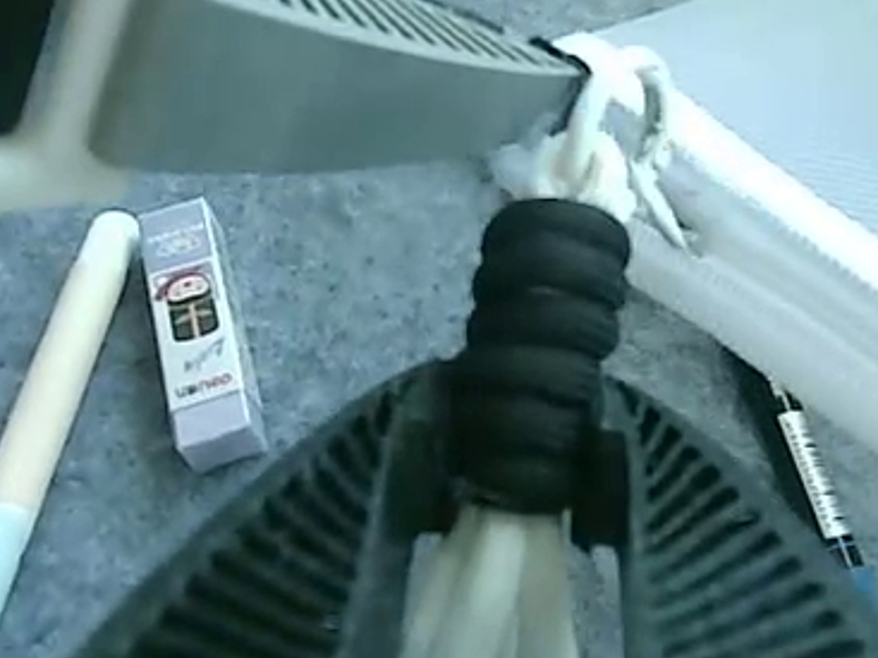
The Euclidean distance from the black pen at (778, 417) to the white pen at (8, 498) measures 16.0 cm.
